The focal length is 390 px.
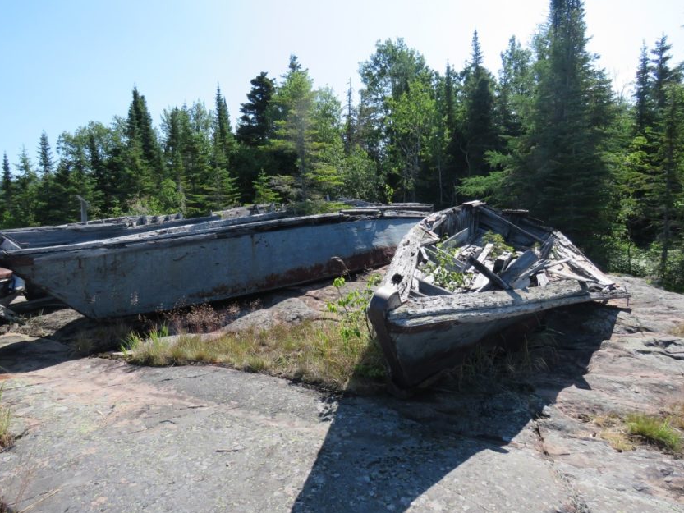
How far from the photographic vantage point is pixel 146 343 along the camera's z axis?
5.03m

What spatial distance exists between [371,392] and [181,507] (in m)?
1.94

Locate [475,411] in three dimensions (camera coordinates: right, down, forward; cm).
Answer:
(116, 135, 349)

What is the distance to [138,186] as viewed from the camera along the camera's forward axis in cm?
3222

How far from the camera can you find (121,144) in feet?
119

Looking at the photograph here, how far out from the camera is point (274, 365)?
4.54m

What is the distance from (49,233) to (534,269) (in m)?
9.05

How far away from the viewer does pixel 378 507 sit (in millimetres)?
2373

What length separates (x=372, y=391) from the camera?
3.87 metres

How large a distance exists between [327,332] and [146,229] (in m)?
5.67

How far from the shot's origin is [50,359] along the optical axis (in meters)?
5.34

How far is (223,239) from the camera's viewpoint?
681 cm

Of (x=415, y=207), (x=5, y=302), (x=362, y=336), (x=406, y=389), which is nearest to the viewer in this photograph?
(x=406, y=389)

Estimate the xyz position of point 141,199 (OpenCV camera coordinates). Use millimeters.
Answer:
(-16369, -4706, 31575)

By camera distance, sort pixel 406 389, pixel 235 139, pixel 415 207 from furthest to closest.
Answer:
1. pixel 235 139
2. pixel 415 207
3. pixel 406 389

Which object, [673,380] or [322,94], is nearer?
[673,380]

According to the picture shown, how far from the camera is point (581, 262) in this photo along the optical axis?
6.23m

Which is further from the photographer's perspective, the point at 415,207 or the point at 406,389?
the point at 415,207

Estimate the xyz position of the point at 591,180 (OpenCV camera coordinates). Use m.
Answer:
(8.27, -2.54, 13.19)

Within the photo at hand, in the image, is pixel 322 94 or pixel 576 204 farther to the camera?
pixel 322 94

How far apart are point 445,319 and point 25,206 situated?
137 feet

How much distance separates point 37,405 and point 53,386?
59 cm

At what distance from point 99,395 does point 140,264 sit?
2.59m
